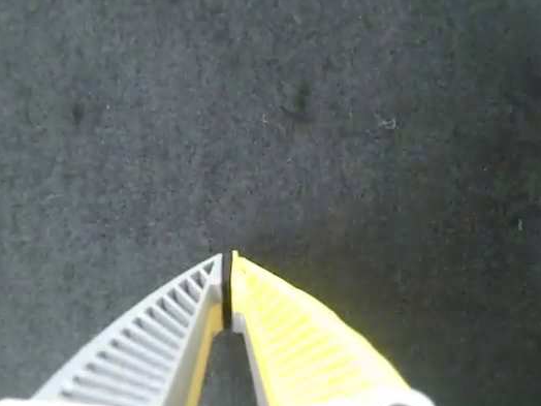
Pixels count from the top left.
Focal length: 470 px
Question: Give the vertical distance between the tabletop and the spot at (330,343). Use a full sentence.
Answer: The spot at (330,343) is 4.3 centimetres above the tabletop.

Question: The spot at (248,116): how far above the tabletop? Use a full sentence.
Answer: The spot at (248,116) is 0.0 centimetres above the tabletop.

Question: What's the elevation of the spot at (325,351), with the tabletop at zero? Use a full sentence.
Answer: The spot at (325,351) is 4.4 centimetres above the tabletop.

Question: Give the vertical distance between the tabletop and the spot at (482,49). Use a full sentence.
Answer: The spot at (482,49) is 0.0 centimetres above the tabletop.

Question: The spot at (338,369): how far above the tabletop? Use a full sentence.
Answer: Relative to the tabletop, the height of the spot at (338,369) is 4.9 centimetres.

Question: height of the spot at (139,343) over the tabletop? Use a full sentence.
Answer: Relative to the tabletop, the height of the spot at (139,343) is 4.3 centimetres.

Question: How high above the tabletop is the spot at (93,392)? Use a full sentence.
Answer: Measured up from the tabletop, the spot at (93,392) is at 5.5 centimetres.

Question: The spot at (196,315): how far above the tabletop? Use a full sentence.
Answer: The spot at (196,315) is 3.6 centimetres above the tabletop.

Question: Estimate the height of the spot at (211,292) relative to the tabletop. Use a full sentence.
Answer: Relative to the tabletop, the height of the spot at (211,292) is 2.6 centimetres.

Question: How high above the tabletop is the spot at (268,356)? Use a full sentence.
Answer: Measured up from the tabletop, the spot at (268,356) is at 4.2 centimetres.

